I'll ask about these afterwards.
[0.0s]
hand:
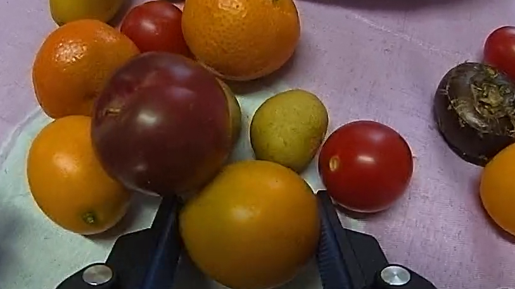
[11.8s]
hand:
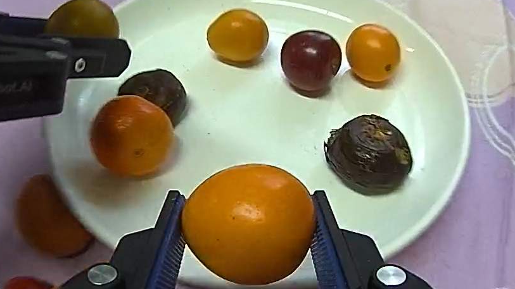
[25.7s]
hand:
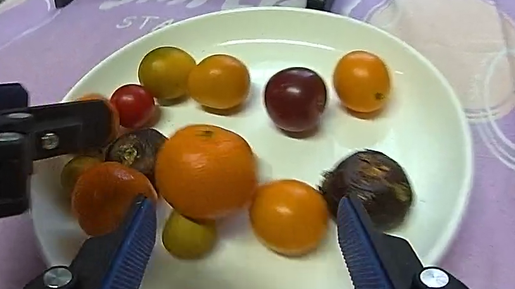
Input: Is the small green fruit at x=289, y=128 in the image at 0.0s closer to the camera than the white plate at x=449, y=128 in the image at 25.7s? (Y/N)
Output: Y
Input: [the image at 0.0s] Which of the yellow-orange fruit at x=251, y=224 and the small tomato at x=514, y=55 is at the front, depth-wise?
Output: yellow-orange fruit
